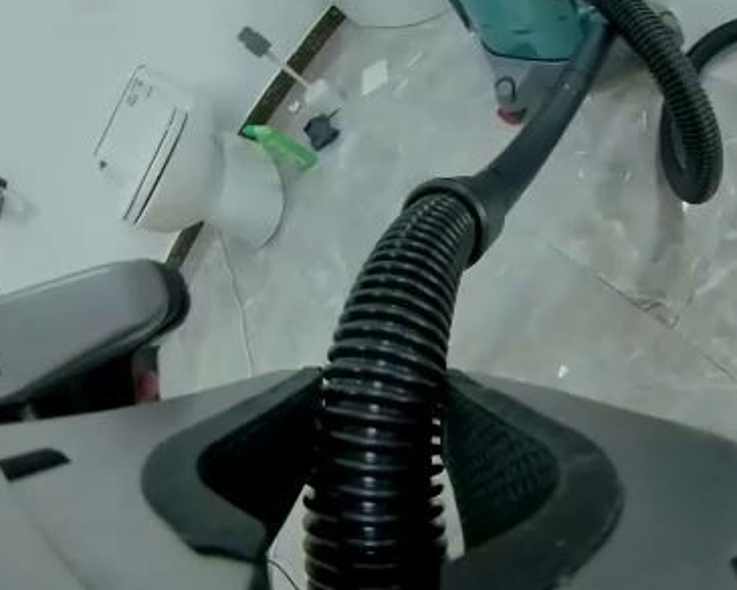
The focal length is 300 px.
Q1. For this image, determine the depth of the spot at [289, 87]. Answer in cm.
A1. 123.2 cm

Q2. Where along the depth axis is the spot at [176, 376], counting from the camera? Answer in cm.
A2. 125.9 cm

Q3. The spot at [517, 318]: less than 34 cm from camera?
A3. no

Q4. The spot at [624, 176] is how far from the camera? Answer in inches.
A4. 13.5 in

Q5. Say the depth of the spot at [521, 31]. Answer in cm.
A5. 31.4 cm

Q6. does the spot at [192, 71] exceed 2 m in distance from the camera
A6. no

